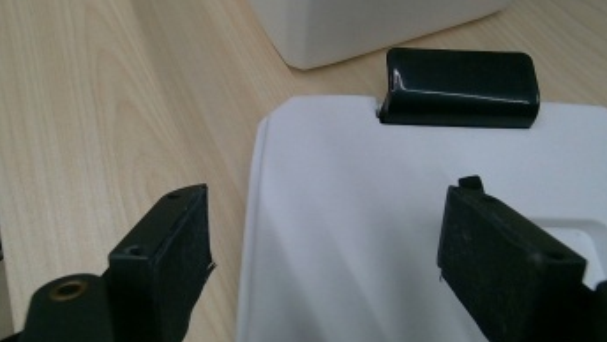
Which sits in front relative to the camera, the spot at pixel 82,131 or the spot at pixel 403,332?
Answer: the spot at pixel 403,332
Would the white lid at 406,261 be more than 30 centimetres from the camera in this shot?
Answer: no
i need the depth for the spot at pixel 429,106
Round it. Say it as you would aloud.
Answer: seventeen centimetres
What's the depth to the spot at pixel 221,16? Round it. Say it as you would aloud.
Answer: twenty-five centimetres
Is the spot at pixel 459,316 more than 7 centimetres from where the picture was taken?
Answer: yes
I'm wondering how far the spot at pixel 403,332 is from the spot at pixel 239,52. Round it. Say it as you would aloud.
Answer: eighteen centimetres
